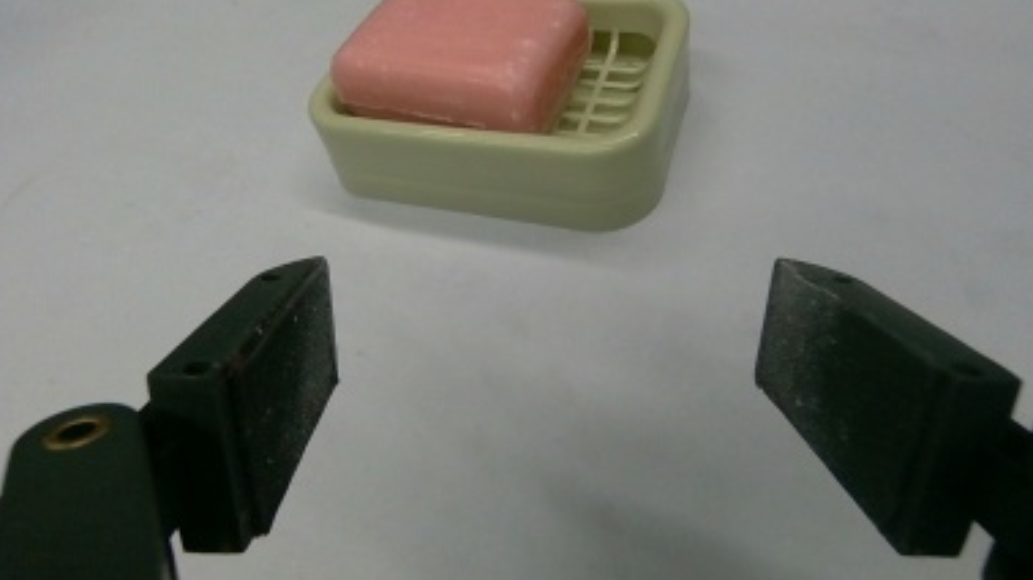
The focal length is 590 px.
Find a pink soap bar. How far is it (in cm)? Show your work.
Location: (464, 55)
Edges: (344, 45), (580, 65)
Size in pixels = √((580 − 344)² + (65 − 45)²) = 237 px
Physical size ≈ 7.8 cm
Distance from the camera = focal length × physical size / size in pixels = 590 × 7.8 / 237 = 19.4 cm
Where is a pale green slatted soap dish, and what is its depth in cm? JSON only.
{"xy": [576, 178], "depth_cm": 17.5}
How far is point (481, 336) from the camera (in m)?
0.18
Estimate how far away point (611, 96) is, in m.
0.20
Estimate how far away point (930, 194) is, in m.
0.17
